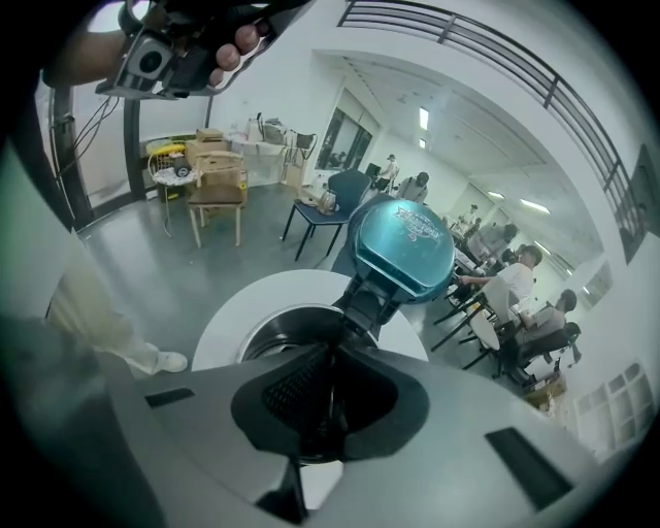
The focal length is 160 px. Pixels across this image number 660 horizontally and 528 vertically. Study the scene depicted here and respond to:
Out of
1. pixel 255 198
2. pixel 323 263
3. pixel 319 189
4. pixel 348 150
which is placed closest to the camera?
pixel 323 263

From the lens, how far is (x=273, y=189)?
99.27 inches

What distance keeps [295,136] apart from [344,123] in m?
3.16

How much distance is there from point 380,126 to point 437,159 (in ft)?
8.13

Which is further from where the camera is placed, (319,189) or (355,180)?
(319,189)

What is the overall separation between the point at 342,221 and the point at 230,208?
1372mm

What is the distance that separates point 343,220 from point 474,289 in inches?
66.94

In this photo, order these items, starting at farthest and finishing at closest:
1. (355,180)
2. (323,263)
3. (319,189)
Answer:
(319,189) > (323,263) > (355,180)

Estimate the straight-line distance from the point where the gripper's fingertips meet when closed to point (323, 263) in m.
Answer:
1.47

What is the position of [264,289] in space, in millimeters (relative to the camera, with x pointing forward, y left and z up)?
(338, 156, -49)

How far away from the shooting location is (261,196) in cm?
215.8

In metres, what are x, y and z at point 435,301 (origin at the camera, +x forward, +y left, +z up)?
(1.848, -1.372, -0.449)

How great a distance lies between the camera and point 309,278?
1.311ft

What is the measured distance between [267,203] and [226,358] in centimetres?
226.5

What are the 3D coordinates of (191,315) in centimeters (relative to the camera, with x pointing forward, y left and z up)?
(77.4, 90.5, -30.1)

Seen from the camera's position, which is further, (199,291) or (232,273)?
(232,273)

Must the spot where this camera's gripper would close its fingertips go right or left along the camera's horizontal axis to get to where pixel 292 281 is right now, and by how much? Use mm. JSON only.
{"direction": "left", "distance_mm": 93}

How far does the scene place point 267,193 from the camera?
91.08 inches

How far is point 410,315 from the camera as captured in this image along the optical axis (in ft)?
4.91

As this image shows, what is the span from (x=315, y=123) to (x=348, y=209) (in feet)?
9.30

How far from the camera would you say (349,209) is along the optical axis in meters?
1.41

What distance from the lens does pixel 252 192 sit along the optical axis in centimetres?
216.0

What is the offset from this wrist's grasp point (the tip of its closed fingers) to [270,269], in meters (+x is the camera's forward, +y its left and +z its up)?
(1.167, 0.522, 0.039)

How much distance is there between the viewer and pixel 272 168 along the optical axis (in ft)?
8.00

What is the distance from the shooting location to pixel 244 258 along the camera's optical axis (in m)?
1.25

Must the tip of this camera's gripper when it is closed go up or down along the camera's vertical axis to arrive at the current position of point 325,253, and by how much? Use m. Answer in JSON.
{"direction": "up", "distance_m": 0.216}

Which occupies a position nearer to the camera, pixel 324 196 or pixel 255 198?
pixel 324 196
